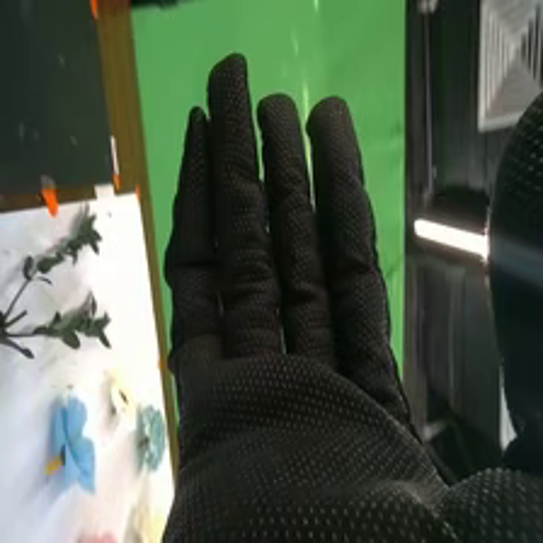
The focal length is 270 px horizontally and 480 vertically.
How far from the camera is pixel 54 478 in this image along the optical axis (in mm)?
203

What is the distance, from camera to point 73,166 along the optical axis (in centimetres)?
26.6

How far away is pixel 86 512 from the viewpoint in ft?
0.769

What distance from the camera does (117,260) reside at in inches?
13.29

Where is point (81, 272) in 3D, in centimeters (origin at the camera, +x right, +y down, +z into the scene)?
(-18.5, 0.2, 26.0)

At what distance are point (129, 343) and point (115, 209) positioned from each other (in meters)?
0.097

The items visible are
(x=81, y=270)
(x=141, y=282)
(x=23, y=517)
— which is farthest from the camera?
(x=141, y=282)

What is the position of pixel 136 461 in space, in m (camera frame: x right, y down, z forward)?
(-0.169, 0.134, 0.336)

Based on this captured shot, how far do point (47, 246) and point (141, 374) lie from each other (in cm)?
18.1

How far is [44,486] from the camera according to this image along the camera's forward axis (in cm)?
19.3

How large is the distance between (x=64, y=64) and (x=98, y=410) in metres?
0.194

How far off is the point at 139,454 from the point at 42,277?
184mm

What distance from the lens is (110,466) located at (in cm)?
27.7

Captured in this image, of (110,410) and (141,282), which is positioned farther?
(141,282)

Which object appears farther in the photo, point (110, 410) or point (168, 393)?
point (168, 393)

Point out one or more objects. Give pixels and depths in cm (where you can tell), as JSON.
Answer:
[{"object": "blue flower", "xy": [76, 447], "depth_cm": 22.9}, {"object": "pale flower", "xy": [122, 396], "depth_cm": 31.6}, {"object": "teal flower", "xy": [151, 439]}]

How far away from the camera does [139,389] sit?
0.362 meters

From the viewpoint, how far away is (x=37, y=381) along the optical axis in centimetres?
19.5
